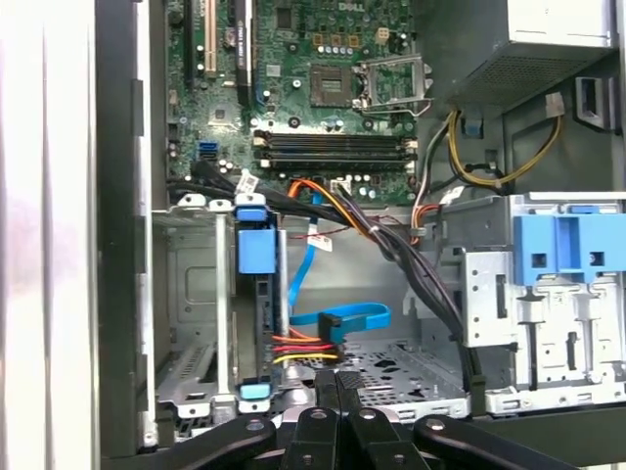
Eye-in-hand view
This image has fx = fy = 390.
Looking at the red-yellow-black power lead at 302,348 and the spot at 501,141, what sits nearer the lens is the red-yellow-black power lead at 302,348.
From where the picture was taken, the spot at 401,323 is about 411mm away.
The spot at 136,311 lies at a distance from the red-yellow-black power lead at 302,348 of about 99mm.
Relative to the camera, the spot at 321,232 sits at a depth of 361mm.
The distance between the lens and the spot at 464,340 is 252mm.
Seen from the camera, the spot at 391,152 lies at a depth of 389mm.
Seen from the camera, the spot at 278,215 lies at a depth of 251mm.
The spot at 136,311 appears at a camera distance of 212mm.
